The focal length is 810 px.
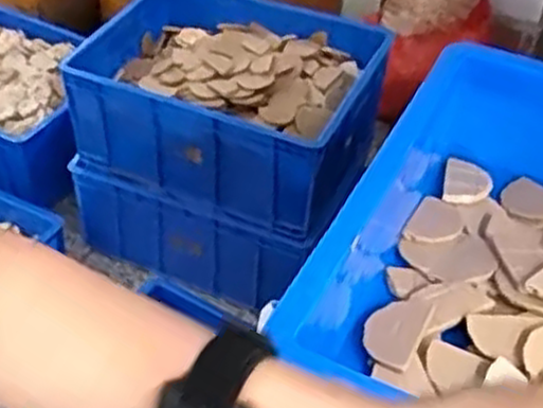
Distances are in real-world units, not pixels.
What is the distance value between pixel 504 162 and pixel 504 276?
184 millimetres

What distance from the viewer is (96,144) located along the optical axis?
62.46 inches

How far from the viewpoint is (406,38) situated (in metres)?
2.081

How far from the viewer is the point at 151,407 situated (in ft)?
1.029

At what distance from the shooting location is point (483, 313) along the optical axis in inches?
25.02

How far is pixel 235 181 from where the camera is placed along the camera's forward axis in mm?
1471

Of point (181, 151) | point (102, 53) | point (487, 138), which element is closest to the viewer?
point (487, 138)

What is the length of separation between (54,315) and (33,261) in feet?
0.096

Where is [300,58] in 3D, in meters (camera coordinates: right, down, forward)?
(0.056, -0.285, 1.590)

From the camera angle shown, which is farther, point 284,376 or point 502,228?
point 502,228

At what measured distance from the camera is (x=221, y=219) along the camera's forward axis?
5.076ft

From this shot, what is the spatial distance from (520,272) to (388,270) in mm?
103

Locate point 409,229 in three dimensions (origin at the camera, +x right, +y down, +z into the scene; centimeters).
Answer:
(11.9, 2.2, 71.1)

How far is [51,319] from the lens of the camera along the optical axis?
1.060 feet

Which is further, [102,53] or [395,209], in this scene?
[102,53]

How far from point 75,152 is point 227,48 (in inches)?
14.65

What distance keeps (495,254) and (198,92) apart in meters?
0.938

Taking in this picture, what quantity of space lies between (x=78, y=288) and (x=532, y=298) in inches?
16.13

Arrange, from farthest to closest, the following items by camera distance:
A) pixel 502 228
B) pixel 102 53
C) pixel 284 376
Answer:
pixel 102 53, pixel 502 228, pixel 284 376

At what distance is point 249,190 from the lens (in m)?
1.470

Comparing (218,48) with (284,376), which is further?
(218,48)

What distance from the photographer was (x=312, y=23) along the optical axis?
5.423ft

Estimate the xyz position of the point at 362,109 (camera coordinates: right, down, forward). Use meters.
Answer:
(0.172, -0.179, 1.547)
